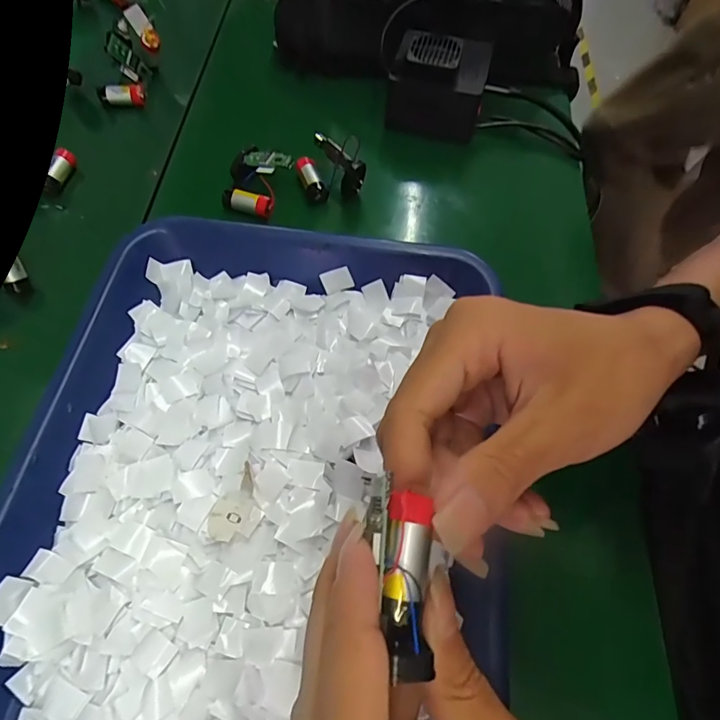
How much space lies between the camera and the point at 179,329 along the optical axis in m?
0.292

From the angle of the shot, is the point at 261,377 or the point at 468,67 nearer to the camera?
the point at 261,377

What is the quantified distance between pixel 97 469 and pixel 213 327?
0.104 m

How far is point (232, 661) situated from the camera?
0.211 metres

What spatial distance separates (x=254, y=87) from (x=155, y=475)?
0.438 meters

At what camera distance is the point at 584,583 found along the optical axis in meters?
0.278

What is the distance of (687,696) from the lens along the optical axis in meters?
0.261

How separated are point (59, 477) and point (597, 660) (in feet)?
1.031

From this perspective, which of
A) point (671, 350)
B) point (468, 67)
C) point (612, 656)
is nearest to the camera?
point (671, 350)

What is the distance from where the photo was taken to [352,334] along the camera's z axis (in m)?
0.294

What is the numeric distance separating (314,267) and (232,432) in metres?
0.123

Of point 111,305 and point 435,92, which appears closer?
point 111,305

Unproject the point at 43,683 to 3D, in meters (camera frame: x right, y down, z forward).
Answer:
(-0.147, 0.150, 0.212)

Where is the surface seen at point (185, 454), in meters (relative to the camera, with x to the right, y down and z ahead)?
(-0.098, 0.053, 0.255)

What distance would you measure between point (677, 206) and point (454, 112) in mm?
856

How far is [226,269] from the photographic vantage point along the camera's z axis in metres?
0.318

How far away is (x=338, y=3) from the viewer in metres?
0.416

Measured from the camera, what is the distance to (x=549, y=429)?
5.66 inches

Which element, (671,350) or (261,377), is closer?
(671,350)

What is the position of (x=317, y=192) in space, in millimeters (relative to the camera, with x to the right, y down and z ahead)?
(-34, -131, 358)

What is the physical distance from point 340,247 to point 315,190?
0.274 feet

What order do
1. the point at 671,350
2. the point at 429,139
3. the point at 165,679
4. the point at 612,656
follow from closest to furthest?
1. the point at 671,350
2. the point at 165,679
3. the point at 612,656
4. the point at 429,139

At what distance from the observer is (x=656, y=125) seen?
619 millimetres
